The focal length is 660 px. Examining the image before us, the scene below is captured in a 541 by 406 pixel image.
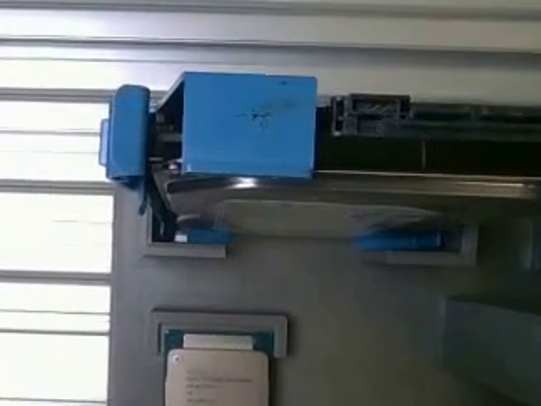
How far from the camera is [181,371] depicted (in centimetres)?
26.2

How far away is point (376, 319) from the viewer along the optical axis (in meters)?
0.28

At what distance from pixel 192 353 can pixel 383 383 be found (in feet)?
0.28

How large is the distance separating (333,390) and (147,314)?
8.6 centimetres

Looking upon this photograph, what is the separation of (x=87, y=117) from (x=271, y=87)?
0.17 m

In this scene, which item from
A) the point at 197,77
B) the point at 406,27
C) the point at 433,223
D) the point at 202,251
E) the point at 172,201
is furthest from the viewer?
the point at 406,27

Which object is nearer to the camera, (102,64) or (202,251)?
(202,251)

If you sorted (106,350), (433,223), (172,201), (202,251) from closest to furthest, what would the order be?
1. (172,201)
2. (433,223)
3. (202,251)
4. (106,350)

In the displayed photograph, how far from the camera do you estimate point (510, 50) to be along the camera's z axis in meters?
0.31

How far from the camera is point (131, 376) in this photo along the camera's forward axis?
27.2 cm

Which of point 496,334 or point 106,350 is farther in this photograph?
point 106,350

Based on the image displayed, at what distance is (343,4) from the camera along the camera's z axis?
30.1cm

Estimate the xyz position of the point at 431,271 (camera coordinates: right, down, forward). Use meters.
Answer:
(0.068, 0.030, 0.289)

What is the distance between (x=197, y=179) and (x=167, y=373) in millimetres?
145

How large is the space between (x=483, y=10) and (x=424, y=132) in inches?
7.48

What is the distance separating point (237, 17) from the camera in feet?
0.97

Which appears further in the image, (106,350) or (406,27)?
(406,27)

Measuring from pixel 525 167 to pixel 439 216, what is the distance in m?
0.05

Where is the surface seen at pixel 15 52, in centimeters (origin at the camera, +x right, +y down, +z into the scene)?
(-11.2, -6.7, 28.7)

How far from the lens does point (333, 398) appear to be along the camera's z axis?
0.28 metres

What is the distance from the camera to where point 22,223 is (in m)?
0.28

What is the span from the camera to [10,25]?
0.940 ft

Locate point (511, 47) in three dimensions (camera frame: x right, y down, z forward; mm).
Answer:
(102, -66, 307)
